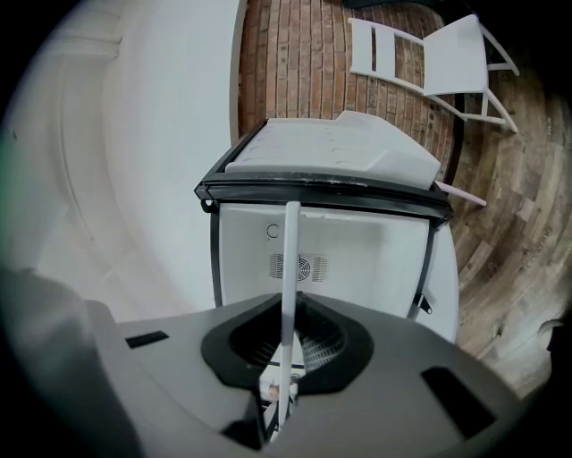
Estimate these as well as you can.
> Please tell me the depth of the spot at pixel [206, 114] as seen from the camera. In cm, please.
About 49.2 cm.
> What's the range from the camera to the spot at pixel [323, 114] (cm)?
About 55.3 cm.
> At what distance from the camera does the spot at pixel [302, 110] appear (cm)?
About 55.9 cm.
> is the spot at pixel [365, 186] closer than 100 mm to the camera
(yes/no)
No.
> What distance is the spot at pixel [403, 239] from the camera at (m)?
About 0.262 m.
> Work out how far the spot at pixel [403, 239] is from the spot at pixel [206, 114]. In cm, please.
About 93.2 cm.
